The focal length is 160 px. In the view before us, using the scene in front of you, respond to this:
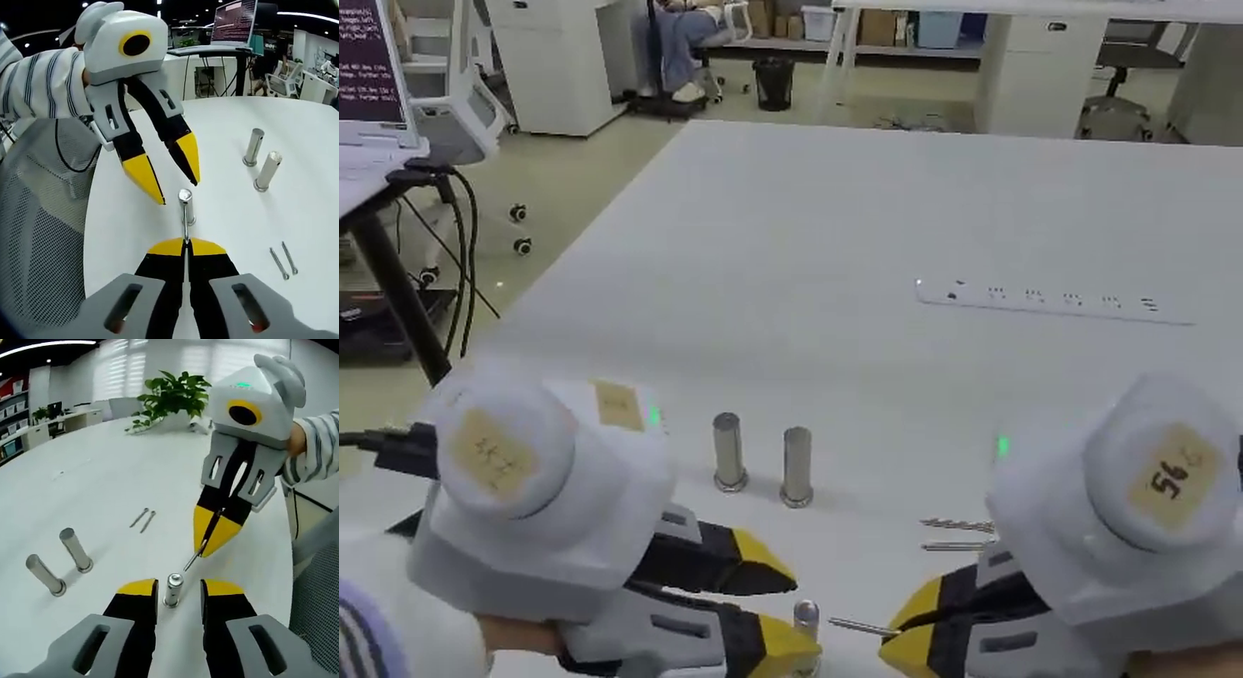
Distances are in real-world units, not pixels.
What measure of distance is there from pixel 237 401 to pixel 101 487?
12.64 inches

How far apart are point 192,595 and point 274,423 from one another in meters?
0.194

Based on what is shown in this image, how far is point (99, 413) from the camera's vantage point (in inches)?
99.91

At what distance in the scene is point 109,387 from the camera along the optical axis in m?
2.651

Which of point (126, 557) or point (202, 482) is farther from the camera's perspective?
point (126, 557)

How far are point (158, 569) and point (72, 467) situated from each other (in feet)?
1.349

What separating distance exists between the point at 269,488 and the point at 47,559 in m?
0.296

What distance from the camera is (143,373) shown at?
7.150ft

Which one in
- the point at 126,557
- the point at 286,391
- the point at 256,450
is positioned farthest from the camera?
the point at 126,557

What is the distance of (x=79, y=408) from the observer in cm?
258.1

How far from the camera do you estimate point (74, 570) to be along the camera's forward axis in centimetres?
18.2

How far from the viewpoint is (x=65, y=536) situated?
148 millimetres

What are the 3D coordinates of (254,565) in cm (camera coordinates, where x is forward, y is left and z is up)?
(20.6, -12.6, -8.5)

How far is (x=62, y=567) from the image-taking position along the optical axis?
7.13 inches

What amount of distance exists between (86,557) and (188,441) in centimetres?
62.5

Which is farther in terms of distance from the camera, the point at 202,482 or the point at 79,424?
the point at 79,424

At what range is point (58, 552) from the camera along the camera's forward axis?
19.9 centimetres

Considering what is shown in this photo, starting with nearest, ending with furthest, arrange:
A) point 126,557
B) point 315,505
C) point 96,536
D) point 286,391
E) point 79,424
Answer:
point 286,391 → point 126,557 → point 96,536 → point 315,505 → point 79,424

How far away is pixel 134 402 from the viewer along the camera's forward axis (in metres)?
1.238

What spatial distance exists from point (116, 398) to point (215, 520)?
1446 mm

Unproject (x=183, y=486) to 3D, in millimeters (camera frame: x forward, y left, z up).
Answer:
(361, -32, 49)

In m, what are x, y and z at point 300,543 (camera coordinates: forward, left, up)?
(0.222, -0.241, -0.064)

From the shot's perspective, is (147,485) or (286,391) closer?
(286,391)
